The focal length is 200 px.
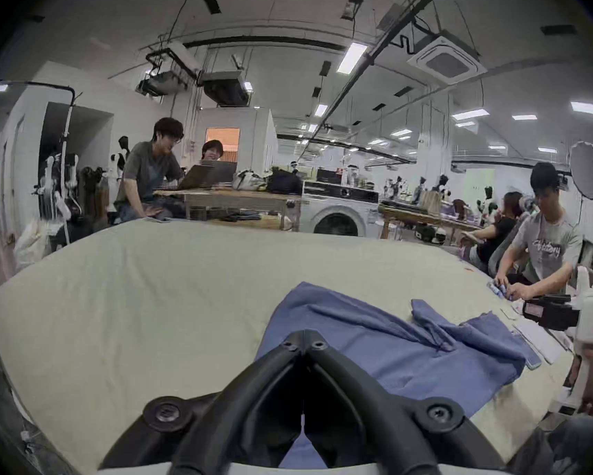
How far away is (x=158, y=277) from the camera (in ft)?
1.400

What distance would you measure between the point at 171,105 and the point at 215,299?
6.693m

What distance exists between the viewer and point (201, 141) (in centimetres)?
535.0

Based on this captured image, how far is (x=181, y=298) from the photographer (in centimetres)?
37.1

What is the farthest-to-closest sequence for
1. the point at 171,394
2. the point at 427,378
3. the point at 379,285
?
the point at 379,285, the point at 427,378, the point at 171,394

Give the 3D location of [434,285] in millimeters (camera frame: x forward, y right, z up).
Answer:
(572, 491, -165)

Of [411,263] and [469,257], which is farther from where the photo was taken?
[469,257]

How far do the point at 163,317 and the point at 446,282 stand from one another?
0.893 m

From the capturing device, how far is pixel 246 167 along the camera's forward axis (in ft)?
19.070

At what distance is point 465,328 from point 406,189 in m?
7.221

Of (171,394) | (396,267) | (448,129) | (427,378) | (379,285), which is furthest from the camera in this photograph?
(448,129)

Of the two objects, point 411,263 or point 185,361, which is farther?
point 411,263

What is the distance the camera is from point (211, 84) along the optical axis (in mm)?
3756

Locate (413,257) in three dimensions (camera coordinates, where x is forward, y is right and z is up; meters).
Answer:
(0.866, 0.584, -0.096)

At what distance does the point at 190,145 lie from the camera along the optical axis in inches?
202.49

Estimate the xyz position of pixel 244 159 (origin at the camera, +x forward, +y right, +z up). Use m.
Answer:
(5.736, -1.638, 2.439)

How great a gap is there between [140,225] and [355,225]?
4.672 ft

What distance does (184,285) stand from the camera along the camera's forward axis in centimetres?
42.0

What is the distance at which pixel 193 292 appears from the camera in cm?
40.2

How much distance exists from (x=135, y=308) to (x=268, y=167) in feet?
23.587

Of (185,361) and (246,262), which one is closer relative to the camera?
(185,361)

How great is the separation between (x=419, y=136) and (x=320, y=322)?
7.763m

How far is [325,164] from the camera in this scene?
794.8 centimetres
